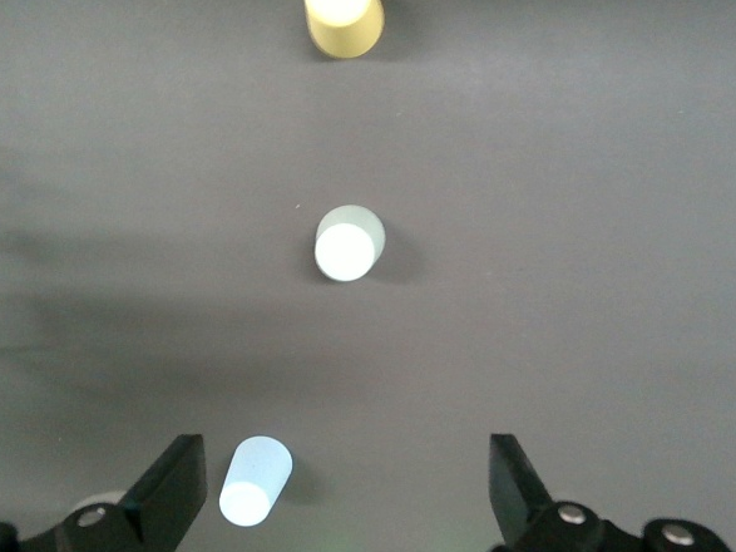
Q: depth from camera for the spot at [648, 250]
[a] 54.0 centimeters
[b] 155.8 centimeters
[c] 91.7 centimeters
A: [a] 54.0 centimeters
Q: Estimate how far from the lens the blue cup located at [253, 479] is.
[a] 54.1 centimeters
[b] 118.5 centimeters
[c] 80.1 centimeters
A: [a] 54.1 centimeters
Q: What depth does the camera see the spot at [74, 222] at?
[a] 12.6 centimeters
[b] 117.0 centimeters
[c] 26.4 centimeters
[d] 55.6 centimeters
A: [d] 55.6 centimeters
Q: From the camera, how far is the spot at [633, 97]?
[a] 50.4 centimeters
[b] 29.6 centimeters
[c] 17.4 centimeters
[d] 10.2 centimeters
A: [a] 50.4 centimeters
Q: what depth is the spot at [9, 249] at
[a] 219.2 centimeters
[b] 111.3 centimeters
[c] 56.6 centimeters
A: [c] 56.6 centimeters
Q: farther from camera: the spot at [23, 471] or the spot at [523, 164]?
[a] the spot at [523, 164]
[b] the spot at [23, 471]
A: [b] the spot at [23, 471]
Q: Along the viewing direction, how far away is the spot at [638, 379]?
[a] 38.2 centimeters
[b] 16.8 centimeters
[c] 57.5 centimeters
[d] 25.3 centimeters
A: [c] 57.5 centimeters
